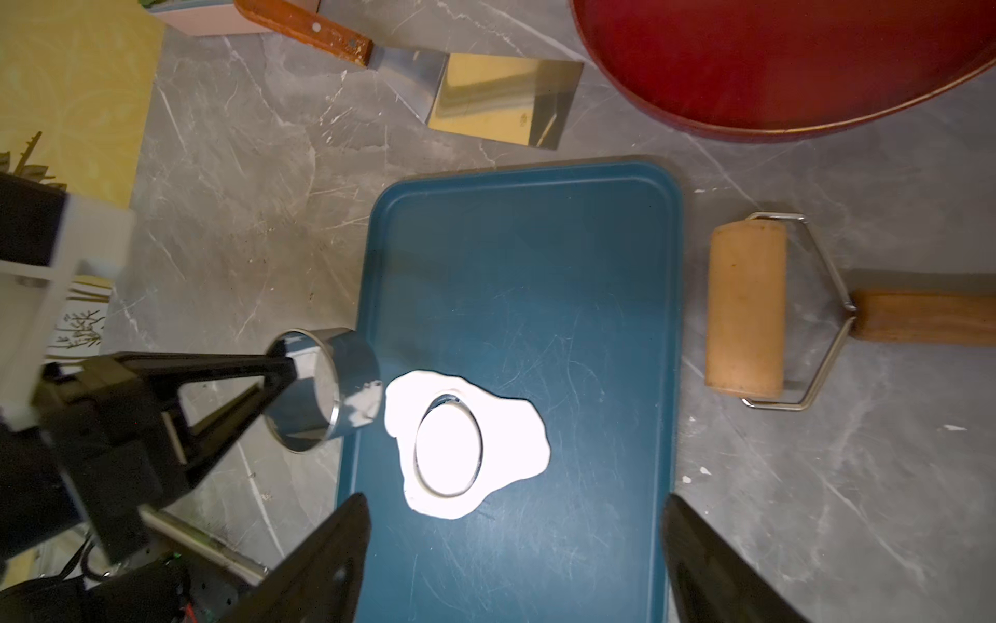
State the distance between the gripper fingertips and the ragged white dough scrap seen at column 510, row 446.
(A) 329 millimetres
(B) 179 millimetres
(B) 179 millimetres

Using the camera on my hand, how far up or down is the wooden roller seen at column 748, row 254 from where I point?
(A) up: 26 millimetres
(B) down: 26 millimetres
(A) up: 26 millimetres

Which way is the wooden roller seen at column 748, row 254 from the fingertips, left or right, and how far?
(A) left: 136 millimetres
(B) right: 136 millimetres
(B) right: 136 millimetres

Distance the end effector must still advance to draw level with the wooden roller seen at column 748, row 254?
(A) 85 millimetres
(B) 133 millimetres
(B) 133 millimetres

